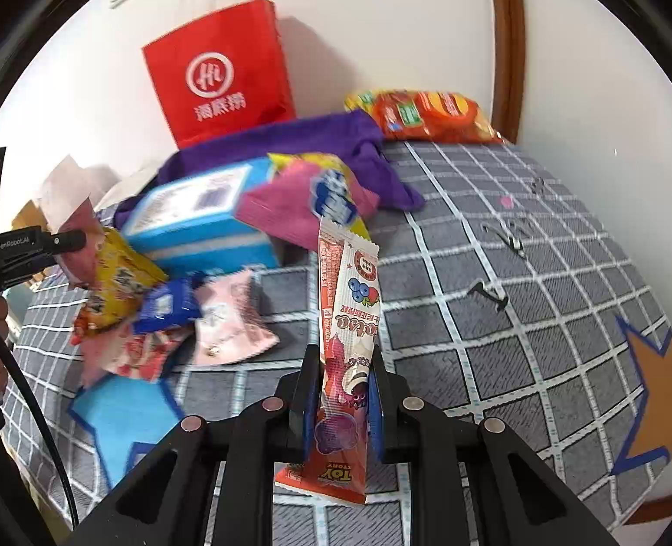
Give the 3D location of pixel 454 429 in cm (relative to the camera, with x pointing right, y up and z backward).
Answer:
(3.5, -4.6, -6.4)

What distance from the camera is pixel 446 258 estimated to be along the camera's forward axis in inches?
7.52

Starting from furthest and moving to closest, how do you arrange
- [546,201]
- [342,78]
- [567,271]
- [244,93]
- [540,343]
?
[342,78] → [244,93] → [546,201] → [567,271] → [540,343]

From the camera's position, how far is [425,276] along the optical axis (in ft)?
0.60

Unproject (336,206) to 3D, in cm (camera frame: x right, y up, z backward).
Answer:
(0.0, 4.0, -15.7)

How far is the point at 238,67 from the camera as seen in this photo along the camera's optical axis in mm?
313

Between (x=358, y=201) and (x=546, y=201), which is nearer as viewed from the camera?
(x=358, y=201)

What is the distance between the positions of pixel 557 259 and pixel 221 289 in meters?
0.28

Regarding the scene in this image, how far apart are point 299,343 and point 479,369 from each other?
109 mm

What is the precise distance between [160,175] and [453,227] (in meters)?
0.42

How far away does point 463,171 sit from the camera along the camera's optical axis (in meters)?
0.28

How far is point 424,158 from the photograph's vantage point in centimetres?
30.8

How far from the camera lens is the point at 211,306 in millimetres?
170

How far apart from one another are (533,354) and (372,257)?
0.12 metres

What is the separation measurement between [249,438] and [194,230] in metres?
0.16

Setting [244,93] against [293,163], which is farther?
[244,93]

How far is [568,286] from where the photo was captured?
0.15 meters

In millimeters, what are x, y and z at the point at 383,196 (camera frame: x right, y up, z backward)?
(43, 71, -237)

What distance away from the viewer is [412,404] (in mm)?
75

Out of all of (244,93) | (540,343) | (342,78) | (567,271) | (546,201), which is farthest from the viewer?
(342,78)

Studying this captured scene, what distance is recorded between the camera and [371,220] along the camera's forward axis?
0.764 ft

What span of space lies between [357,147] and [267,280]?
0.19 metres

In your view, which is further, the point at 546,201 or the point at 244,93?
the point at 244,93
